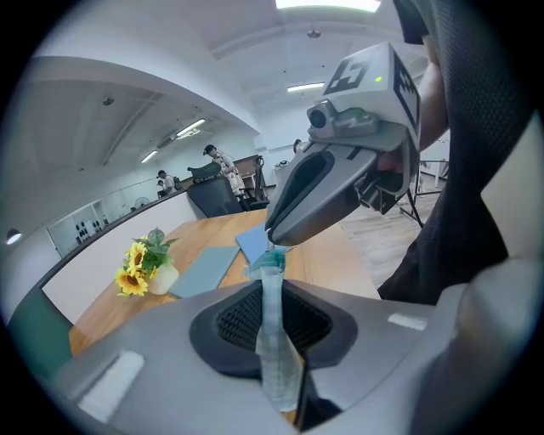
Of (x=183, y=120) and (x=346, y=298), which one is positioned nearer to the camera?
(x=346, y=298)

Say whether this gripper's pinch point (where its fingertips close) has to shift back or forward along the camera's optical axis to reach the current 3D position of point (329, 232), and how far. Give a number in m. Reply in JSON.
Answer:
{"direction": "forward", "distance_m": 0.300}

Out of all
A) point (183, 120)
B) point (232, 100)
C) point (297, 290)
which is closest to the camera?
point (297, 290)

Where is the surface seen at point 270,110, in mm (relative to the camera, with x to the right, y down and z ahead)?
(-47, -3288, 3296)

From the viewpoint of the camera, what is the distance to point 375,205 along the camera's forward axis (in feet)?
0.389

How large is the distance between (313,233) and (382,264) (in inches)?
58.83

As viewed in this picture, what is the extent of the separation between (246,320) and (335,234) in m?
0.394

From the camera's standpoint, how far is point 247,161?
12.326 ft

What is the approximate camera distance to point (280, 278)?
0.101m

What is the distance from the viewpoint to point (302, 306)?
0.068 metres

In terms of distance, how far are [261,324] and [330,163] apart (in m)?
0.141

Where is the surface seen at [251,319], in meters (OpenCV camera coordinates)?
(-0.015, 0.073, 0.075)

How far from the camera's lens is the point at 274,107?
3.246 metres

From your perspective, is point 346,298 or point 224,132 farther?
point 224,132

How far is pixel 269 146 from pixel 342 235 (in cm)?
416.5

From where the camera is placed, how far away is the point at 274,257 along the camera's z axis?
0.116 metres

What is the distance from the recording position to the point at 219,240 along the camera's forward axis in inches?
20.03

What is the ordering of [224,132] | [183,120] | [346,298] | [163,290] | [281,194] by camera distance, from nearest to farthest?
[346,298], [281,194], [163,290], [183,120], [224,132]

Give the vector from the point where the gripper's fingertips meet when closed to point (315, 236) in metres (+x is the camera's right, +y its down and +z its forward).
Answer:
(0.135, 0.014, 0.295)

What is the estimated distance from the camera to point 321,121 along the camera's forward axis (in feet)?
0.319

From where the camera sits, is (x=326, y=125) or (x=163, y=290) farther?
(x=163, y=290)

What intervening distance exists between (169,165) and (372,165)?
20.449 feet

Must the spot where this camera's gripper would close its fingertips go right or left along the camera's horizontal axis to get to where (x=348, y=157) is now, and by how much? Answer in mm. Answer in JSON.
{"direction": "right", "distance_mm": 49}

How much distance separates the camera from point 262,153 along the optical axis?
12.845 feet

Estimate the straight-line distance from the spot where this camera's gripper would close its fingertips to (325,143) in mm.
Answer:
133

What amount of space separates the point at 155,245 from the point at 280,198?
1.347 feet

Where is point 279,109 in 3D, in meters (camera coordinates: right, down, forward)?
(0.213, -3.287, 3.255)
